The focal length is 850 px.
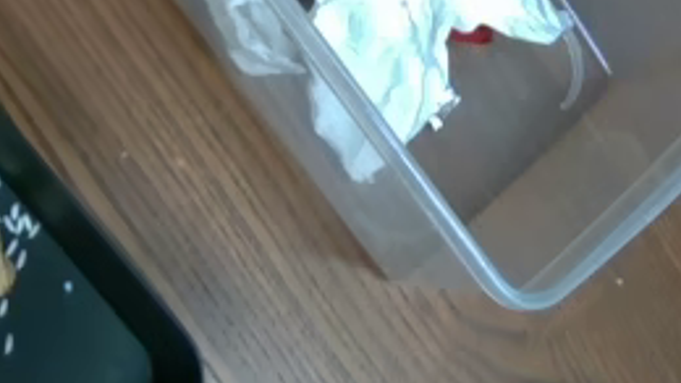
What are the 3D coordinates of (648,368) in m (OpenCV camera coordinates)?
(0.150, 0.086, 0.413)

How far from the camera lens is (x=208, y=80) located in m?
0.35

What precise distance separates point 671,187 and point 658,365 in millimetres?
149

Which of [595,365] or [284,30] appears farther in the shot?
[595,365]

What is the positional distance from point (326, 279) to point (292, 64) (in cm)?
9.7

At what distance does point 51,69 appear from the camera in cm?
32.5

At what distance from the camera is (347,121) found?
0.29m

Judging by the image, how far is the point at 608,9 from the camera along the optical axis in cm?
40.5

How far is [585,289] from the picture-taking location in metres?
0.41

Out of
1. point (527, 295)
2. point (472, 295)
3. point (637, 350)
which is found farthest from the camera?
point (637, 350)

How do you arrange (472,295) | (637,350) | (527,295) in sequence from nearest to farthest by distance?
(527,295) < (472,295) < (637,350)

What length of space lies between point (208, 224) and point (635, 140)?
6.89 inches

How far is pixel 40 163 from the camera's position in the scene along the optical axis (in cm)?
30.2

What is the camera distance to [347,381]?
353 mm

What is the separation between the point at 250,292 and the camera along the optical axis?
1.122ft

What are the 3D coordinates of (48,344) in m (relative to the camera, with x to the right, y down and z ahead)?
(-0.108, 0.057, 0.308)

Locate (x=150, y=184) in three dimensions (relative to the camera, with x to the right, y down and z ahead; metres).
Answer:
(-0.075, -0.002, 0.333)

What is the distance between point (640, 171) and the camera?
314mm

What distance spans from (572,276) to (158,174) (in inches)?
6.36

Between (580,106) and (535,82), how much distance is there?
0.03 metres

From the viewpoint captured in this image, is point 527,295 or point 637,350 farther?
point 637,350

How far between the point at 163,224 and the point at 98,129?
1.74 inches

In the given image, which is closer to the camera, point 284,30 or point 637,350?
point 284,30
